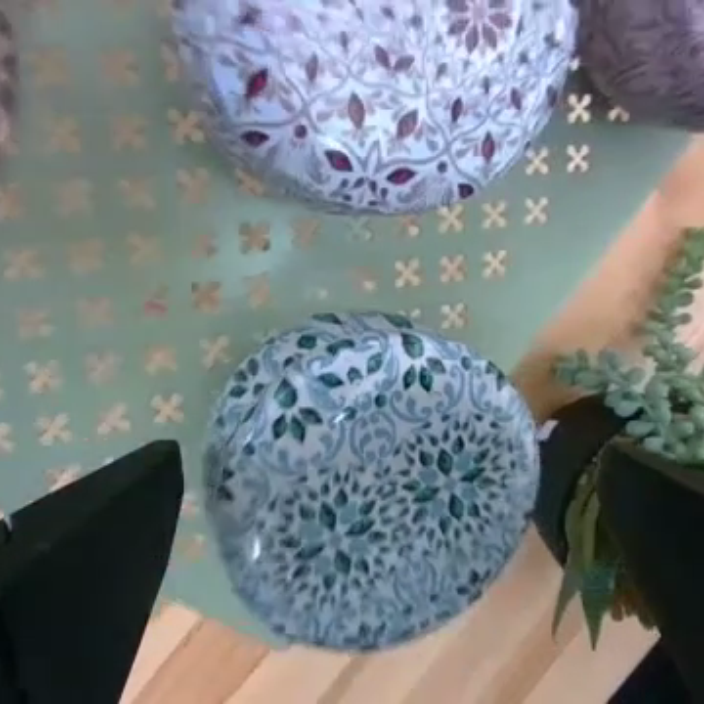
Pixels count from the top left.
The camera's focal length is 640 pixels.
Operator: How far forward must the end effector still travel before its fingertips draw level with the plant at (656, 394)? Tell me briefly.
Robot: The plant at (656, 394) is 17.2 centimeters ahead.
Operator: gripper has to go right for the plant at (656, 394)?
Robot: Yes
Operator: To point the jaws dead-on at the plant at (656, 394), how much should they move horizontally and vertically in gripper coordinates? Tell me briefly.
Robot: Go 13.6 centimeters to the right and 5.9 centimeters down.
